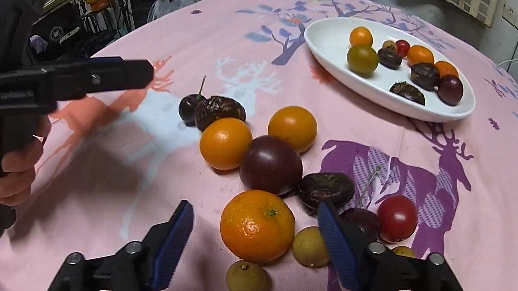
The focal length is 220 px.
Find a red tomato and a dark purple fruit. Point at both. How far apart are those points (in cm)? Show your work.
Red tomato: pixel (396, 212), depth: about 11.5 cm
Dark purple fruit: pixel (272, 167), depth: about 13.1 cm
Gap across the image: about 8.4 cm
Depth gap = 13.1 - 11.5 = 1.6 cm
Distance = sqrt(gap across the image^2 + depth gap^2) = sqrt(8.4^2 + 1.6^2) = 8.6 cm
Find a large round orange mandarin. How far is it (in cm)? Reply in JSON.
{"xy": [258, 224], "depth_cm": 11.0}
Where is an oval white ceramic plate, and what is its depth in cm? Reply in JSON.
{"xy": [326, 36], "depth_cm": 29.5}
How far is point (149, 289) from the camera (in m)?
0.058
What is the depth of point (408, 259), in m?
0.067
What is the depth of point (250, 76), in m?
0.248
